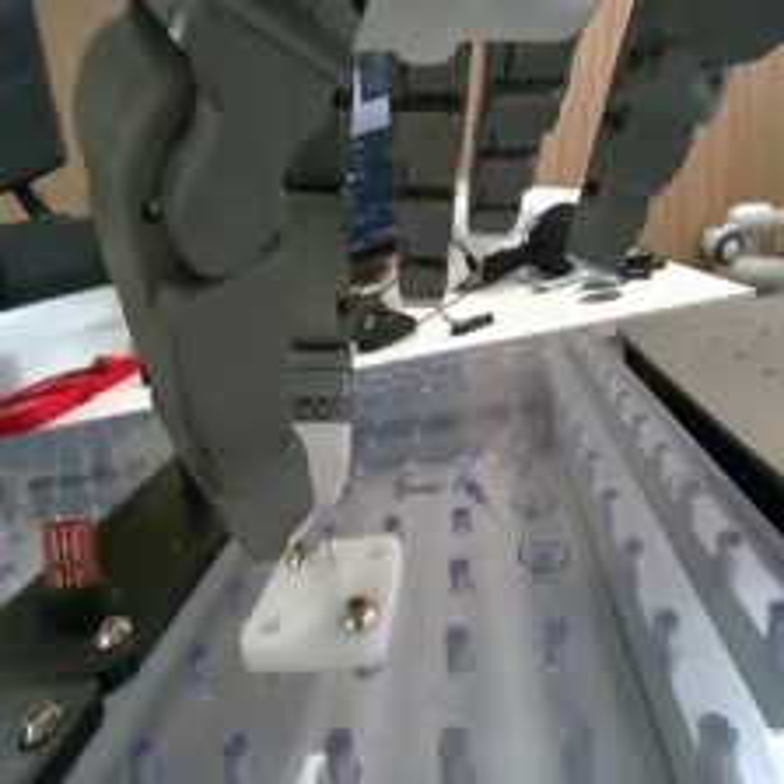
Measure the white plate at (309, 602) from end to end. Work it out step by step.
True size ~ 4.1 cm
Edges: (257, 602), (397, 602)
Size in pixels = 397 - 257 = 140 px
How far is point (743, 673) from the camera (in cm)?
9.9
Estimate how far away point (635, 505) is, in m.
0.152
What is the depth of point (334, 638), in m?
0.121
